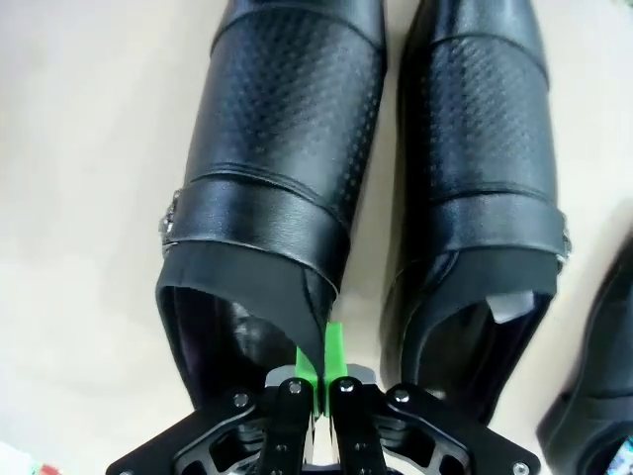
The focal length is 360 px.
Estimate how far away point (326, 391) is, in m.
0.109
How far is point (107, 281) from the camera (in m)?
0.227
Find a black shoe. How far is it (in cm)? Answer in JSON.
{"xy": [258, 222], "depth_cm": 10.7}
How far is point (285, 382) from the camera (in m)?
0.105
